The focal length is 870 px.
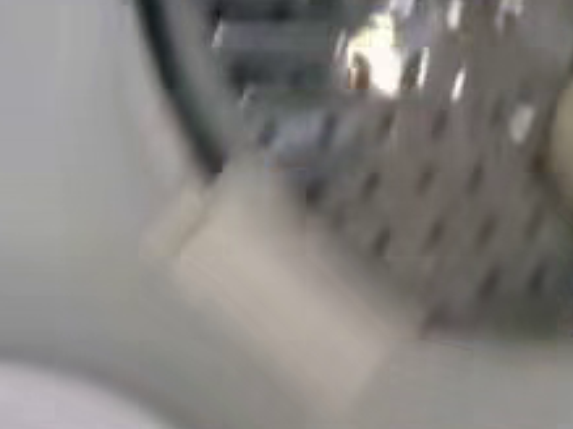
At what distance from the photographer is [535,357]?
1.751ft

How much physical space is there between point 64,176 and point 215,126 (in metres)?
0.166

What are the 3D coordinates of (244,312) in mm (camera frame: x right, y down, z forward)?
(-13, 33, 287)

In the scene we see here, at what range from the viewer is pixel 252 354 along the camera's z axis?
1.585 feet

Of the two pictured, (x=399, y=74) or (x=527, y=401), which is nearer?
(x=399, y=74)

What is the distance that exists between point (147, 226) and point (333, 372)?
20.3cm

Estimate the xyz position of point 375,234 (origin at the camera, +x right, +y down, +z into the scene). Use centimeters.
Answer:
(3.7, 0.8, 35.3)

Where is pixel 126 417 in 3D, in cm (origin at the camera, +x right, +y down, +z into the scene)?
(-8.0, 10.3, 44.0)

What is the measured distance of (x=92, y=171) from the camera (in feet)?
1.528

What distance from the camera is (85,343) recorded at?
1.509 feet

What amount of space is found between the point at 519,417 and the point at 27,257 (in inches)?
12.02

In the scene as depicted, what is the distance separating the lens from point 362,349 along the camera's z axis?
29.3 cm

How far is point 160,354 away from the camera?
47.0 cm

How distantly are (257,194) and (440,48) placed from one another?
0.409ft

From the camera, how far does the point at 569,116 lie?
14.75 inches

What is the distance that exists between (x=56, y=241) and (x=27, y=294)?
3.0cm

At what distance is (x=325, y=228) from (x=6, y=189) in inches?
8.90

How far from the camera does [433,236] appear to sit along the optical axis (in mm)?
361

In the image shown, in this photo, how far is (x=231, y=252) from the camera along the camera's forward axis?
0.282m
